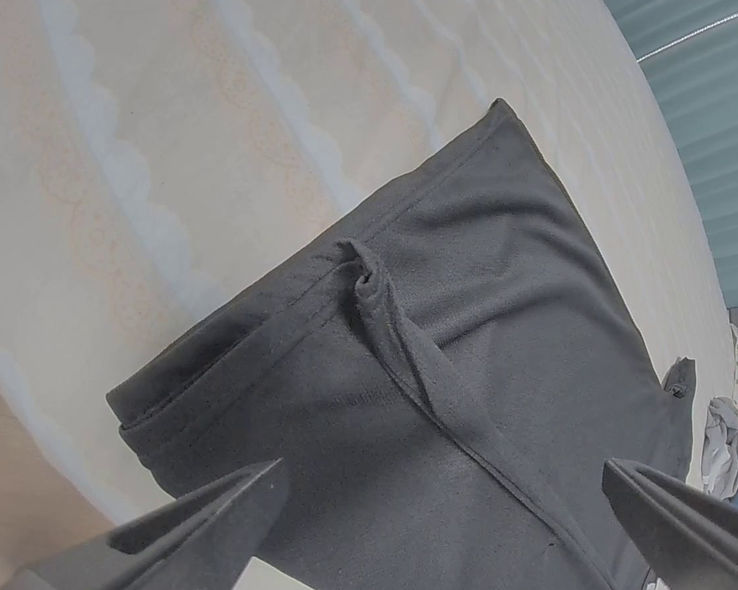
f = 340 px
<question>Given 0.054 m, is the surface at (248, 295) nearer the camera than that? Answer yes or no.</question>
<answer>No</answer>
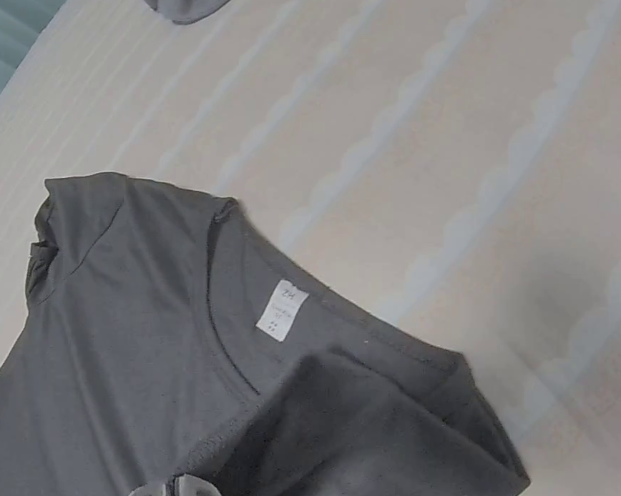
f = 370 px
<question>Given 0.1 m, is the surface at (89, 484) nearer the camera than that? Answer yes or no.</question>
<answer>No</answer>
